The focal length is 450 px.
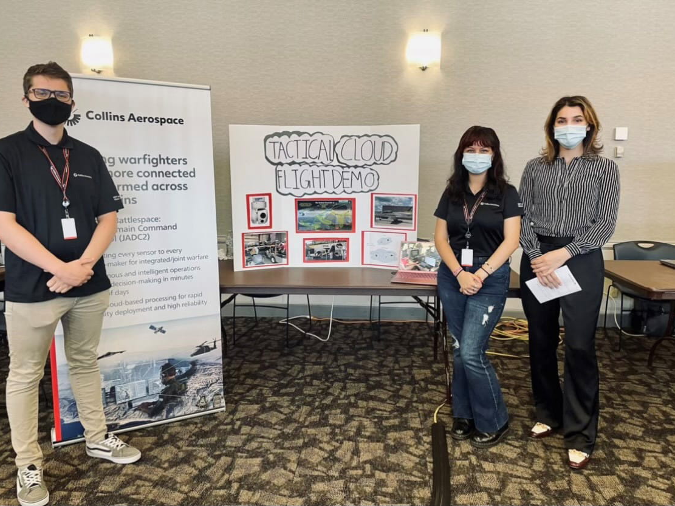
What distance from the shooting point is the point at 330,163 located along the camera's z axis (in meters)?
3.21

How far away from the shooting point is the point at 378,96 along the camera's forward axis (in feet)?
13.3

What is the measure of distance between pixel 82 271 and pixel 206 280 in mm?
777

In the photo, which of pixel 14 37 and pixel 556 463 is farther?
pixel 14 37

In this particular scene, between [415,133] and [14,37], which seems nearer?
[415,133]

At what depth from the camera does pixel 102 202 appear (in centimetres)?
202

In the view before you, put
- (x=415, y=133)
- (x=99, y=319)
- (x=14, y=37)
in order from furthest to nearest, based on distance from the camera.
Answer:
(x=14, y=37), (x=415, y=133), (x=99, y=319)

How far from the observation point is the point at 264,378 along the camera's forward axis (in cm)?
315

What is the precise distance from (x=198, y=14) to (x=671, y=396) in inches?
183

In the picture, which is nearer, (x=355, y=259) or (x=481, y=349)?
(x=481, y=349)

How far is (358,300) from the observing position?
441 centimetres

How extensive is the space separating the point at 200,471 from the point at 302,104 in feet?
10.2

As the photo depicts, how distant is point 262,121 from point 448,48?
5.78 ft

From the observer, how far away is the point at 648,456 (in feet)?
7.29

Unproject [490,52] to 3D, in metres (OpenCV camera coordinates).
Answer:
(1.32, -1.73, 3.90)

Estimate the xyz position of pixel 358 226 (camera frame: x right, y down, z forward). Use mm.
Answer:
(153, -187, 3248)

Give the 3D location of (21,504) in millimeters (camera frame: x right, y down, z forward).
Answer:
(-1316, 1048, 1884)

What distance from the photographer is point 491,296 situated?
2182 millimetres

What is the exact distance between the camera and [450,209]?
2.26 metres

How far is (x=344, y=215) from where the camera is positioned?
324 centimetres

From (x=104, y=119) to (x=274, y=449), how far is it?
1.86 m

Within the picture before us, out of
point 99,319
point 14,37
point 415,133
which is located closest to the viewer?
point 99,319

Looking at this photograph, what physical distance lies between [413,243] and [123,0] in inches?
135
